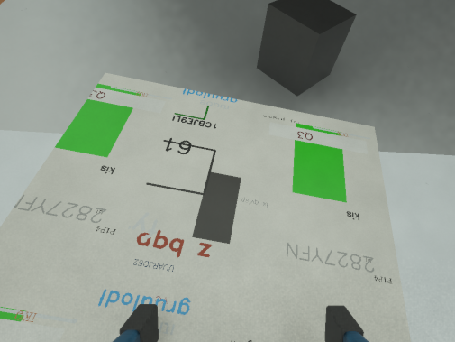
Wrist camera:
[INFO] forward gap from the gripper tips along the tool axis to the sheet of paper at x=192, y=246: 3 cm
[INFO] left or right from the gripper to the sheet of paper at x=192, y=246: left
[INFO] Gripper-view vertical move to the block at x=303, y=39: up
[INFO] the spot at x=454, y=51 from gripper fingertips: 36 cm
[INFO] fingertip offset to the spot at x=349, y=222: 6 cm to the right, 3 cm up and 5 cm forward
